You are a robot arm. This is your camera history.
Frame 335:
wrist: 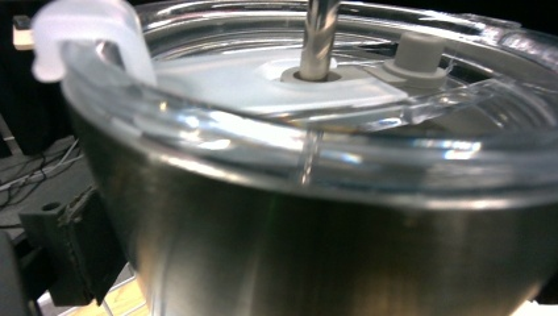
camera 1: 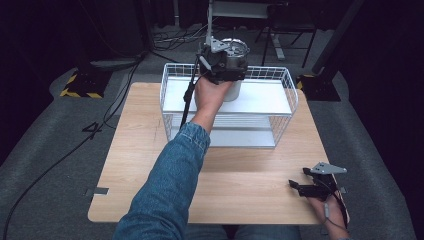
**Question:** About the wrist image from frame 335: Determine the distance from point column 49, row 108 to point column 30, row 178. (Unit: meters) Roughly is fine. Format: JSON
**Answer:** {"value_m": 0.4}

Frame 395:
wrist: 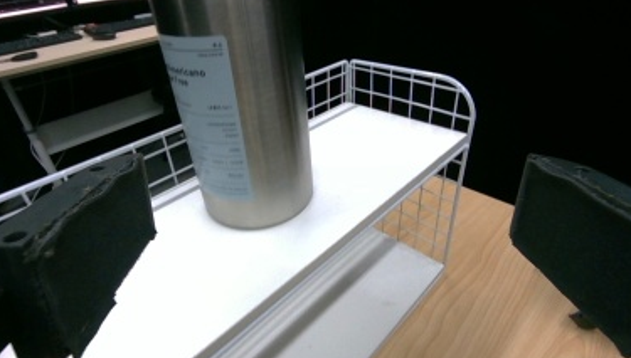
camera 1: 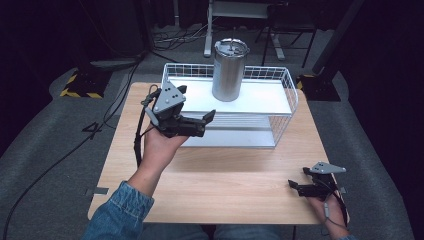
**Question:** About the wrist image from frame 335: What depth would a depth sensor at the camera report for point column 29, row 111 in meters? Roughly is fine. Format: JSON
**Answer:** {"value_m": 1.6}

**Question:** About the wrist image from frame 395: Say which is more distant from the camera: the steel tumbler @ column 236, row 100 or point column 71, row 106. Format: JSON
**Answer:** {"value": "point column 71, row 106"}

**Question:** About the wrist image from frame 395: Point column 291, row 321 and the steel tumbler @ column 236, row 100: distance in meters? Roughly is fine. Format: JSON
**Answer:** {"value_m": 0.3}

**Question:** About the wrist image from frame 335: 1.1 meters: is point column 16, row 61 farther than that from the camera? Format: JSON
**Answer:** {"value": true}

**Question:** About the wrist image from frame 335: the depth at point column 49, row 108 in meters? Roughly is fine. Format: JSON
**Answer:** {"value_m": 1.7}

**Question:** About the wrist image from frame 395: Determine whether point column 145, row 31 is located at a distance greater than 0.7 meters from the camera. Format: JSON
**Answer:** {"value": true}

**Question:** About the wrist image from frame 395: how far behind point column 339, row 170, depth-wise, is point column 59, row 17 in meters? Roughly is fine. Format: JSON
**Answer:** {"value_m": 1.3}

